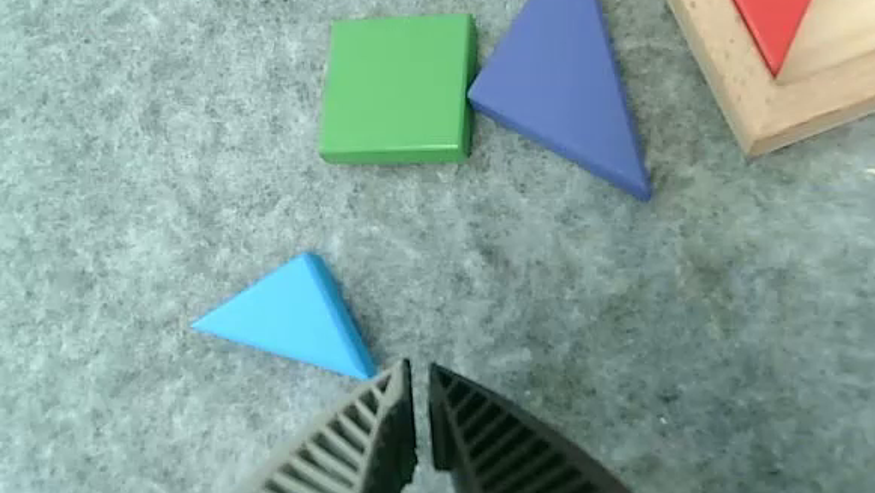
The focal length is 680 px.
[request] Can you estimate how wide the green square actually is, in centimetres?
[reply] 3.5
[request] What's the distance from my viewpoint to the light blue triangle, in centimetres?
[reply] 15.0
